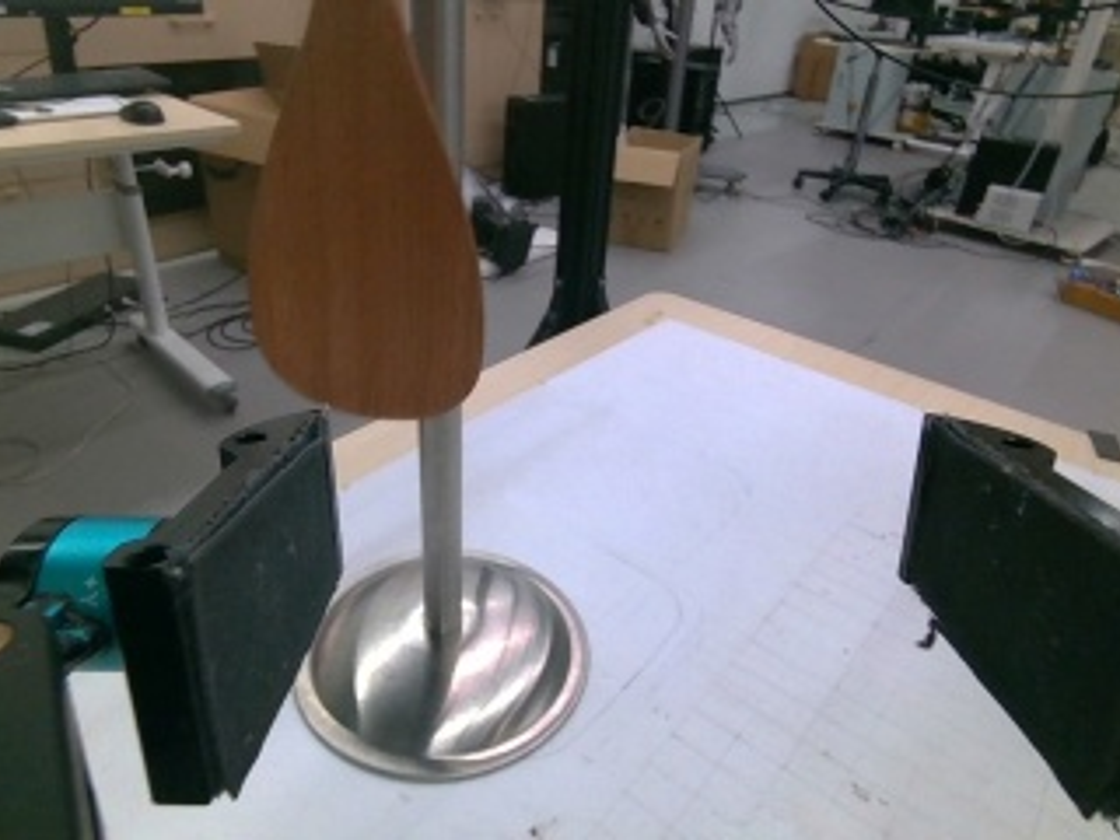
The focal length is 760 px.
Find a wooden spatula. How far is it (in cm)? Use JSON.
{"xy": [362, 264], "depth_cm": 22.1}
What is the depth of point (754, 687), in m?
0.38
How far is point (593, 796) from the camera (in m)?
0.33
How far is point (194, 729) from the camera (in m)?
0.07
